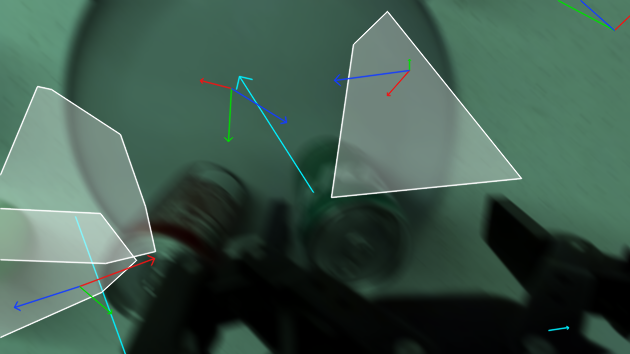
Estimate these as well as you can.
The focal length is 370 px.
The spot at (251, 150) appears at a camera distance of 27 cm.
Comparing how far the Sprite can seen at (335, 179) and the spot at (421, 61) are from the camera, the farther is the spot at (421, 61).
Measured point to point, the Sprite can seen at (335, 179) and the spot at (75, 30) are 20 cm apart.
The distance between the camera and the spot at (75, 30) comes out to 24 cm.
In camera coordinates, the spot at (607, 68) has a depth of 27 cm.
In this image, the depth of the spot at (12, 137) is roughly 26 cm.
